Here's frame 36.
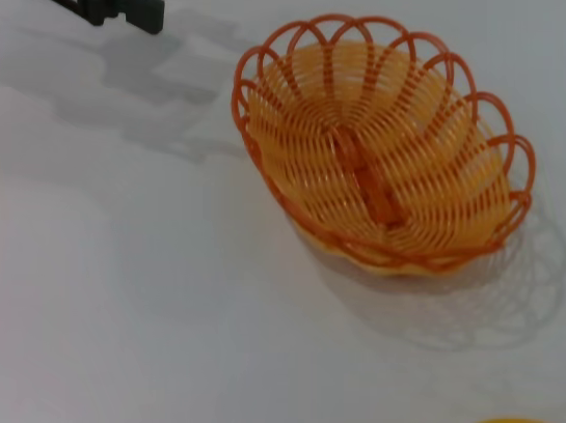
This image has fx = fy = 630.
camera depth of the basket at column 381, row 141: 347 mm
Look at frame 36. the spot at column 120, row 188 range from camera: 345 mm
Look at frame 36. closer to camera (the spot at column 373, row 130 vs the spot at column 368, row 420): the spot at column 368, row 420
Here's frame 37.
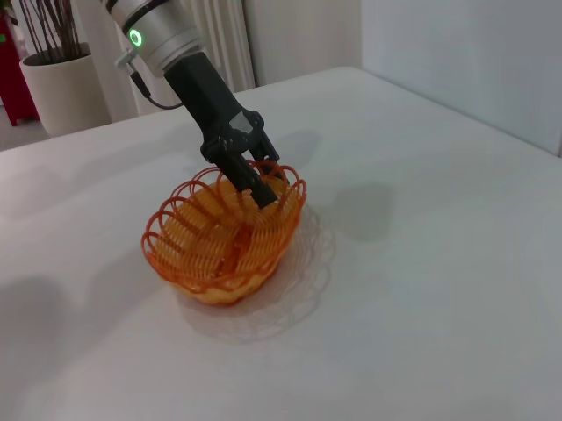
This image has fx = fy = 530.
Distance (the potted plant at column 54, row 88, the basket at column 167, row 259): 1623 mm
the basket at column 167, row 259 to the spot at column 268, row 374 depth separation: 89 mm
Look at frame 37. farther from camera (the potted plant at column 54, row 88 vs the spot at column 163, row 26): the potted plant at column 54, row 88
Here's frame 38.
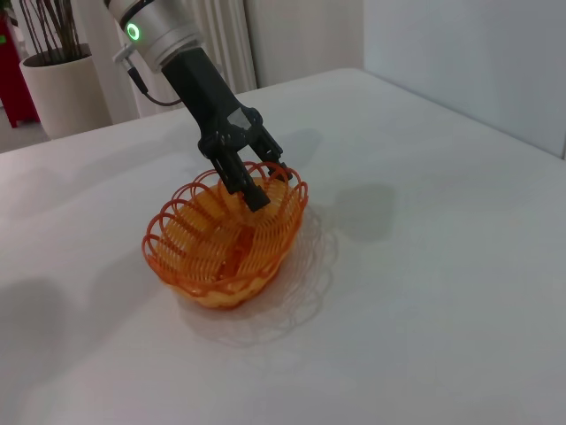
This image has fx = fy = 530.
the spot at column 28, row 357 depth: 387 mm
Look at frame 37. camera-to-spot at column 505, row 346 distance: 340 mm
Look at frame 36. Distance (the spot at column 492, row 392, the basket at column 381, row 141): 148 mm
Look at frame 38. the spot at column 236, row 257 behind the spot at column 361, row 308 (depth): 66 mm
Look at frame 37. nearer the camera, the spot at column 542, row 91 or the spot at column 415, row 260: the spot at column 415, row 260
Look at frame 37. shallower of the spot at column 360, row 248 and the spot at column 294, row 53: the spot at column 360, row 248
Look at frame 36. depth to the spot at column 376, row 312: 283 mm
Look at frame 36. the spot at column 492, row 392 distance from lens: 256 mm
